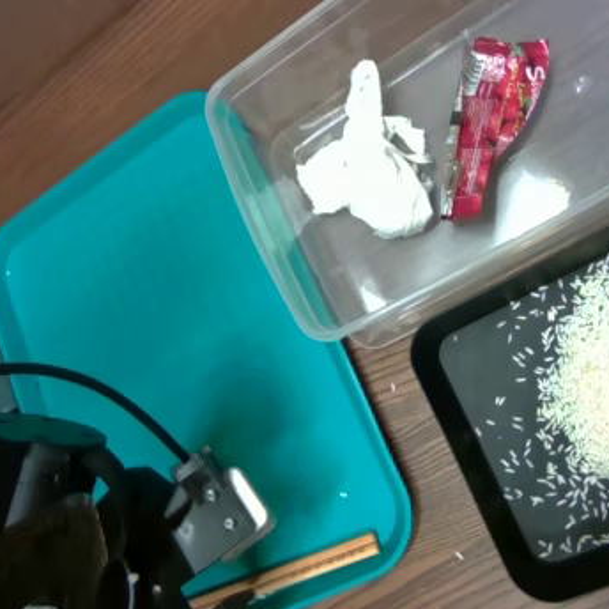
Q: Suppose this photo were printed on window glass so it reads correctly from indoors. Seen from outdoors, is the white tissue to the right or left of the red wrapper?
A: right
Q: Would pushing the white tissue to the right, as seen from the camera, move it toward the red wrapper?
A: yes
